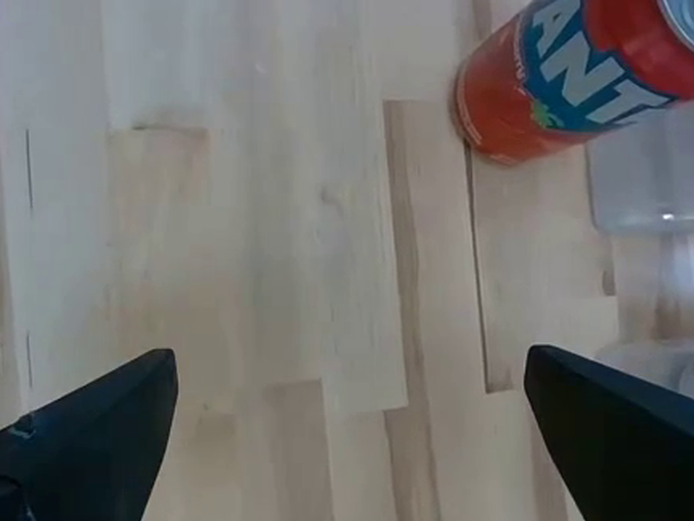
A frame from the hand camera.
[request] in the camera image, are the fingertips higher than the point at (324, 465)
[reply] Yes
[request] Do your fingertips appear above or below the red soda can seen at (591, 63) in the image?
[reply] Below
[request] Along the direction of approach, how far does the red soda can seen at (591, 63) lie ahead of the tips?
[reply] ~4.0 in
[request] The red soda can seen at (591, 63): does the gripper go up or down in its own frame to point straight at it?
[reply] Up
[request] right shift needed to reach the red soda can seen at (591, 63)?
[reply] Yes
